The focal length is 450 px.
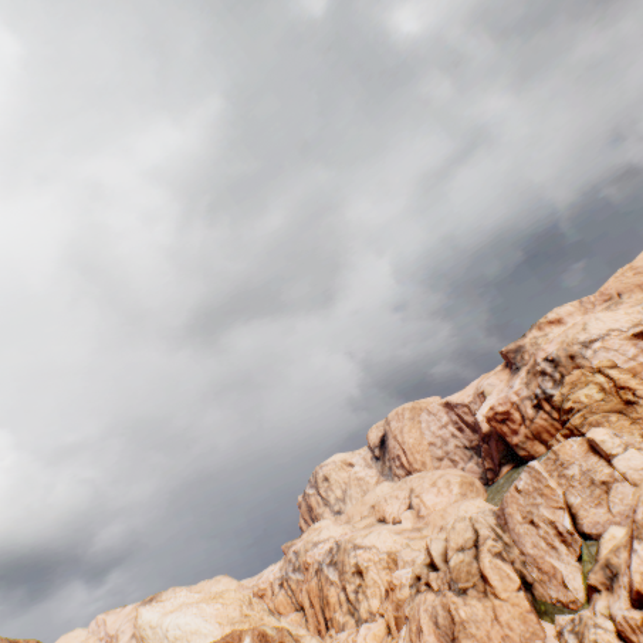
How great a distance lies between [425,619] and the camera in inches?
1324

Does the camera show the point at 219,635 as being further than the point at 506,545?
Yes

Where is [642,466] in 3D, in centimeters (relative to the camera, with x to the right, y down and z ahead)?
(2123, 945, 3143)

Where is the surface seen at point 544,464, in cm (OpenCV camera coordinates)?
(1737, 1105, 3689)

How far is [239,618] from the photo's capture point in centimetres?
6252

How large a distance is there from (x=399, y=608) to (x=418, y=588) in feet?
15.8

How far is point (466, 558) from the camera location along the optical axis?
1352 inches

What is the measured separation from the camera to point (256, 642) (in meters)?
52.3

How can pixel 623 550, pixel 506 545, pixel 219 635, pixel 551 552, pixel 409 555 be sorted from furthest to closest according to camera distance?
1. pixel 409 555
2. pixel 219 635
3. pixel 506 545
4. pixel 551 552
5. pixel 623 550

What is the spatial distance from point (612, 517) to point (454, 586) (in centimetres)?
1174

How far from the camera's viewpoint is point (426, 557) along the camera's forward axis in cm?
3972

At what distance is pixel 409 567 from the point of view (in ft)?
234

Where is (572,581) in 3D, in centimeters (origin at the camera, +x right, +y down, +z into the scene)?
(1589, 1636, 3046)

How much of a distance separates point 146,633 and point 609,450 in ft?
205

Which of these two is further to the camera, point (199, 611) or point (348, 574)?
point (348, 574)

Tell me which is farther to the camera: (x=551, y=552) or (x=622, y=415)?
(x=622, y=415)

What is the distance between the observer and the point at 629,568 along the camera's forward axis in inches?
1006

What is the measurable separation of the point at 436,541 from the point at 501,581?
7.30 metres

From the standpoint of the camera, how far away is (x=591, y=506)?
32.9 m

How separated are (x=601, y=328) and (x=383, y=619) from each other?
5838 cm

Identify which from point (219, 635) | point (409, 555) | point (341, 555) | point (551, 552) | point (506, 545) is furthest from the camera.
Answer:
point (341, 555)

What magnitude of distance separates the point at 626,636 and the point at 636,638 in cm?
59

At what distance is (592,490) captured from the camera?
33192 millimetres
